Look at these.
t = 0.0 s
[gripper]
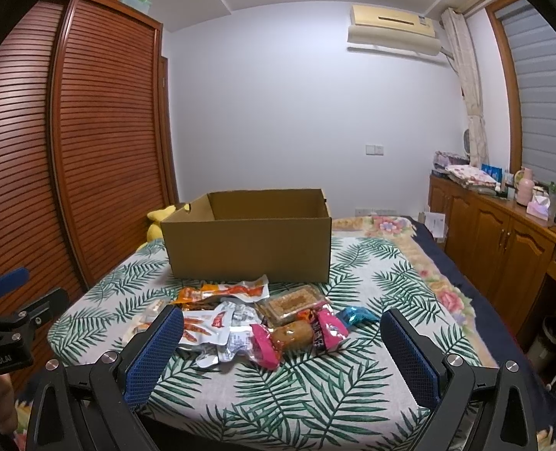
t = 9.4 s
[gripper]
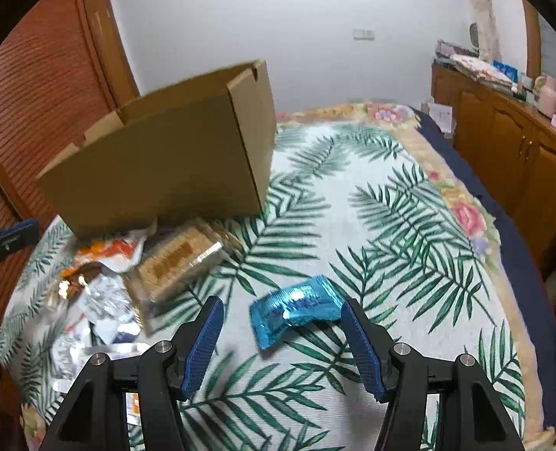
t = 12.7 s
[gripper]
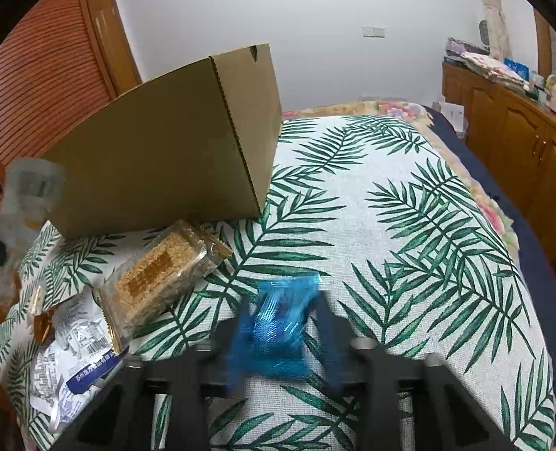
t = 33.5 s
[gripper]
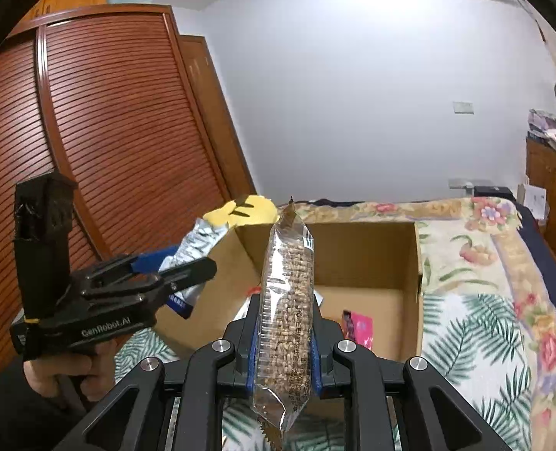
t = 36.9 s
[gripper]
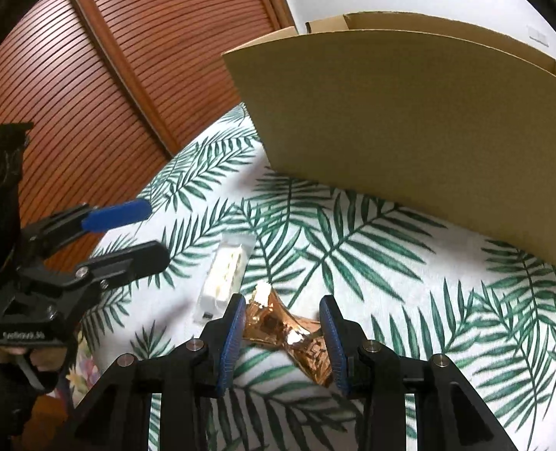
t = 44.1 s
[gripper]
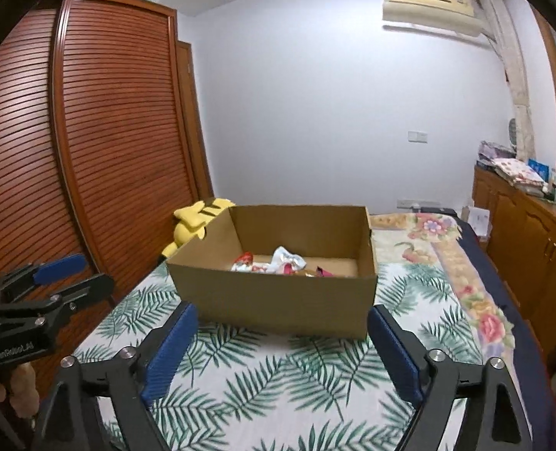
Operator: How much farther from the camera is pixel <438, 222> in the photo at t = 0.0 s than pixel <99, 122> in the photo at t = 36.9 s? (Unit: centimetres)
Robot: 124
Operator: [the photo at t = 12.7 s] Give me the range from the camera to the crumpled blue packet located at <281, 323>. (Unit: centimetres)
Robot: 10
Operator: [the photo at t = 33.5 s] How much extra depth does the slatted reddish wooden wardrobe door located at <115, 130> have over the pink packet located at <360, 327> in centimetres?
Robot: 40
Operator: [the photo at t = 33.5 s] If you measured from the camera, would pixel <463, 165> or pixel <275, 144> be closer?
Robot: pixel <463, 165>
